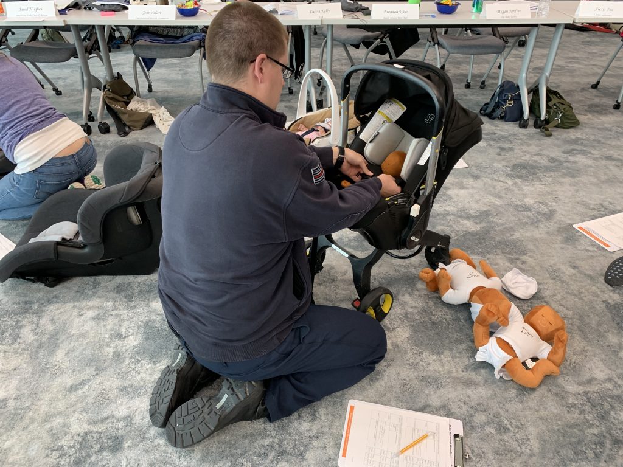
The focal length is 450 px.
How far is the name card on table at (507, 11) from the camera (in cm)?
337.3
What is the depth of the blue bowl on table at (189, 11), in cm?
343.2
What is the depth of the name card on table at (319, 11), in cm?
341.6
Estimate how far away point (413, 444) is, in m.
1.466
